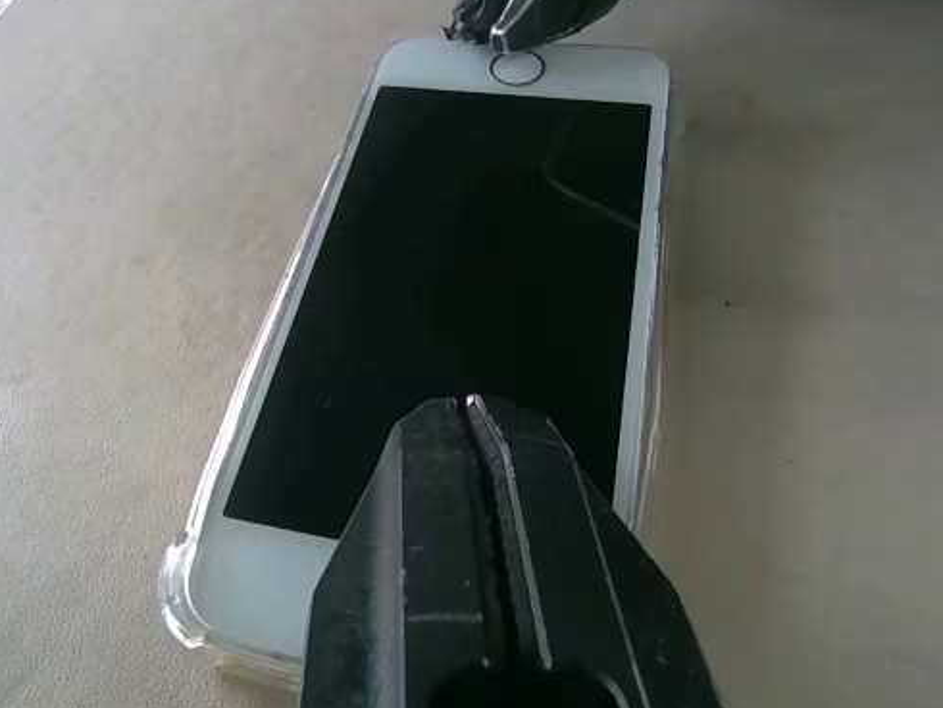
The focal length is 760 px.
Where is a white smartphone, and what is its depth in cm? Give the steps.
Position in the image: (510, 279)
Edge pixels: (278, 290), (651, 445)
Size in the image = √((651 − 278)² + (445 − 290)²) = 404 px
Actual size ≈ 6.2 cm
Depth = focal length × actual size ÷ size in the image = 760 × 6.2 ÷ 404 = 11.7 cm
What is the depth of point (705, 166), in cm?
13.5
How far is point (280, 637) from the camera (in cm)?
9.4
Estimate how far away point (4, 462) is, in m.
0.123
